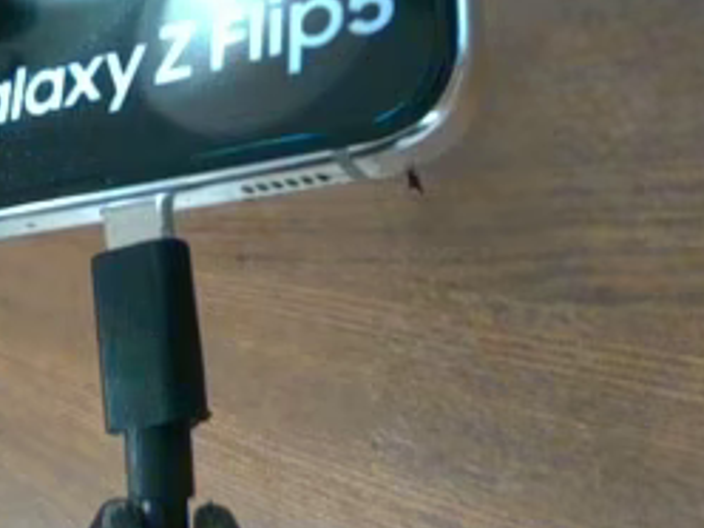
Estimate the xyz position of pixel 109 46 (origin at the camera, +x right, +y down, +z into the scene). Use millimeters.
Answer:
(-26, -24, 96)

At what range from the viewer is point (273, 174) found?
0.09m

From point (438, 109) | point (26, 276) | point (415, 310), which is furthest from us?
point (26, 276)

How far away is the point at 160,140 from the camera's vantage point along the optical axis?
9.0 cm

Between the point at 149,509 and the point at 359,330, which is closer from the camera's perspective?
the point at 149,509

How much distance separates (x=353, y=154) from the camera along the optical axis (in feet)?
0.27

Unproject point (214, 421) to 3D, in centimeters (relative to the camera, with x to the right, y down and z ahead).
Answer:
(-4.4, 5.0, 29.3)

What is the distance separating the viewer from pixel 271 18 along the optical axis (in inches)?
3.51

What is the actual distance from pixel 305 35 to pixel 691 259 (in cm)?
16.4

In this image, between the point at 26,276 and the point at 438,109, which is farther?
the point at 26,276

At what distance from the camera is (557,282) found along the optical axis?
24.5 centimetres

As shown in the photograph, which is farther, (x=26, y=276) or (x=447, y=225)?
(x=26, y=276)

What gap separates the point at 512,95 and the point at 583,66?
0.02 metres

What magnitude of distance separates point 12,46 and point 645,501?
167 mm

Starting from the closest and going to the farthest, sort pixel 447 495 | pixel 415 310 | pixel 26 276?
pixel 447 495, pixel 415 310, pixel 26 276

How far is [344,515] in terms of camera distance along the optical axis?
0.827 feet

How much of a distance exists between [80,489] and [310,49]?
267 millimetres

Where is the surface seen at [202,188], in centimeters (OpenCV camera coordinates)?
(-1.5, -0.7, 8.8)

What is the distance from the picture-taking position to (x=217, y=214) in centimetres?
33.6

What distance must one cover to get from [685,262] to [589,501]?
5.9cm

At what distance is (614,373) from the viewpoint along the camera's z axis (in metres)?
0.23

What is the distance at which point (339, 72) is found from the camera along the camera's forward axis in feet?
0.28

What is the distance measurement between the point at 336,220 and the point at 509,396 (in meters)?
0.09
